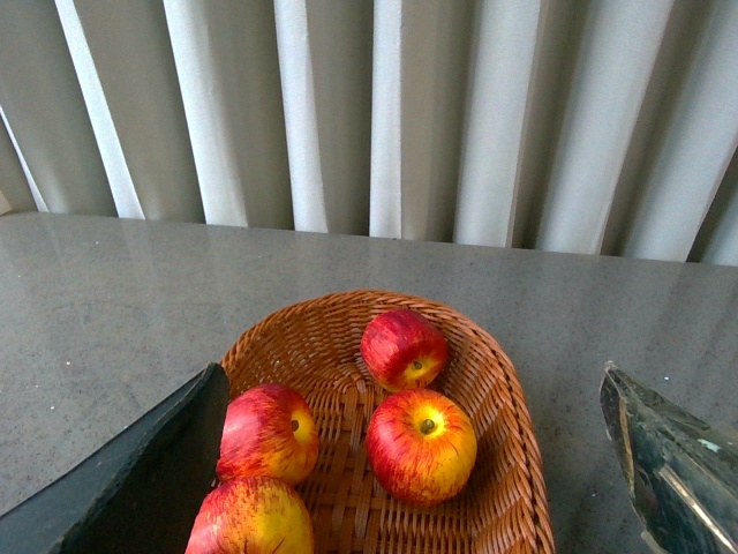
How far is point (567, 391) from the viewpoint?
431mm

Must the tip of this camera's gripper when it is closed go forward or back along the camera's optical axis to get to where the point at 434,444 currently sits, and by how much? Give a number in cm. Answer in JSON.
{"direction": "forward", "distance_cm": 20.0}

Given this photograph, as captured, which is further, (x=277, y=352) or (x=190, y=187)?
(x=190, y=187)

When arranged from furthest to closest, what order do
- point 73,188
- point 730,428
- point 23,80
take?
point 73,188 > point 23,80 > point 730,428

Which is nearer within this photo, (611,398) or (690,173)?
(611,398)

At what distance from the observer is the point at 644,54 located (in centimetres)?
51.8

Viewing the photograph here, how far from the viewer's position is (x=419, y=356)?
365mm

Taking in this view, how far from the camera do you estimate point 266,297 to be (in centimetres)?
56.2

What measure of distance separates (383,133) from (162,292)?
351 mm

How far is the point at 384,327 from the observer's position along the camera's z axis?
1.229ft

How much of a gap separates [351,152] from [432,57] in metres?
0.17

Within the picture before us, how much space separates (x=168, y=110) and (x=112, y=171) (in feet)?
0.45

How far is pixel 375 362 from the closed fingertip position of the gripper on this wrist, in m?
0.27

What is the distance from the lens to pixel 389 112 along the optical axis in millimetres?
590

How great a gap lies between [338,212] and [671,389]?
0.47 meters

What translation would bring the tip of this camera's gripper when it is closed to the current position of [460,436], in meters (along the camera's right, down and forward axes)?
(0.053, 0.081, 0.206)

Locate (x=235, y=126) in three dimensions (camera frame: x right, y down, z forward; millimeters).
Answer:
(-183, -217, 634)

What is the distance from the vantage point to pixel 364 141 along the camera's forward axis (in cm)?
66.2

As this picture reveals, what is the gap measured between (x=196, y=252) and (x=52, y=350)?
9.29 inches

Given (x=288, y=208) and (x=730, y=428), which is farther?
(x=288, y=208)

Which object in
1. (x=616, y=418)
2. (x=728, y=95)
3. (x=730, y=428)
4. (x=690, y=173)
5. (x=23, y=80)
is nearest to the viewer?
(x=616, y=418)

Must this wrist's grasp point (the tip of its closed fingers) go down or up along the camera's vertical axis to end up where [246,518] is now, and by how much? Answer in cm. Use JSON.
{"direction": "down", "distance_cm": 9.6}

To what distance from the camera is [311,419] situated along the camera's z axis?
1.054 feet

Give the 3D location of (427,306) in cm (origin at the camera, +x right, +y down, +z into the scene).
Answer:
(5.4, 2.1, 42.2)

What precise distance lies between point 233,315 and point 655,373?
0.45 meters

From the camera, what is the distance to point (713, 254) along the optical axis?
25.78 inches

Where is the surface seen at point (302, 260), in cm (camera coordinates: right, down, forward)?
(-9.2, -3.2, 64.5)
